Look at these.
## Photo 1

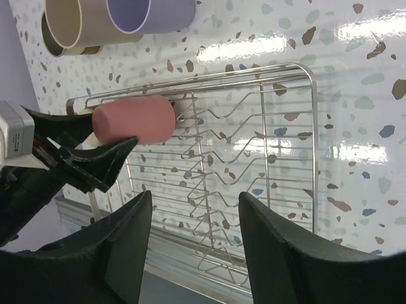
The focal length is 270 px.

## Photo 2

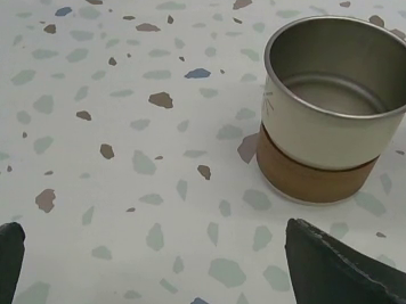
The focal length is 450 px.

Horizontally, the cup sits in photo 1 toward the left.
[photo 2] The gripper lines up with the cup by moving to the right.
